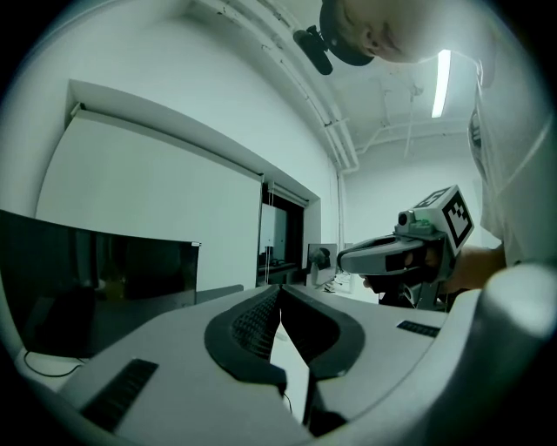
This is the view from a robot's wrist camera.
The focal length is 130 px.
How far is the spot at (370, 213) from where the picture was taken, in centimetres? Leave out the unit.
253.0

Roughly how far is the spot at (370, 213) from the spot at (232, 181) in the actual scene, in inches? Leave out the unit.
111.6

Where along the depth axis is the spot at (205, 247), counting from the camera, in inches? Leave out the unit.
27.6

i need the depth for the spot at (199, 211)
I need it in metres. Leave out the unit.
0.692

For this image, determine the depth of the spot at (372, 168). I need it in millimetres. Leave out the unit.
2594

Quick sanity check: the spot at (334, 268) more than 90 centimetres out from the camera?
Yes

